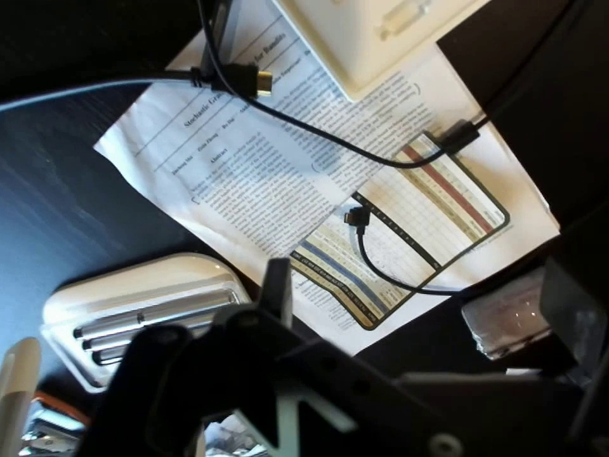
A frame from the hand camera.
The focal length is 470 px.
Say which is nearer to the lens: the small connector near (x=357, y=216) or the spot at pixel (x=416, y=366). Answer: the small connector near (x=357, y=216)
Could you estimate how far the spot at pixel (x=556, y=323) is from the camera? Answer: 14.7 centimetres
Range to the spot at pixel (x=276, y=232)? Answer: 36.2 centimetres
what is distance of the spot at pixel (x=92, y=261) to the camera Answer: 38.6 centimetres
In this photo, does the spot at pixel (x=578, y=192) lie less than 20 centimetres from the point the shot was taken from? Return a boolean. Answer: false
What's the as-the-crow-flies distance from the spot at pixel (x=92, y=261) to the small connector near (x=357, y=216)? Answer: 21.6 centimetres
